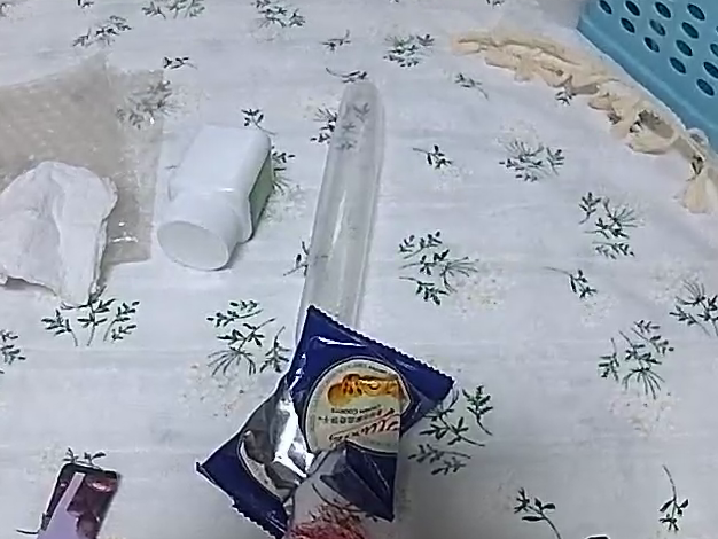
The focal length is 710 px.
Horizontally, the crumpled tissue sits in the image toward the left.
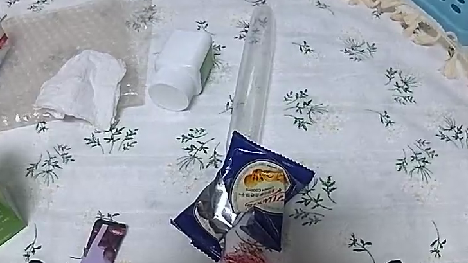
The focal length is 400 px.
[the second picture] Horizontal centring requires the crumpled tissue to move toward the right.
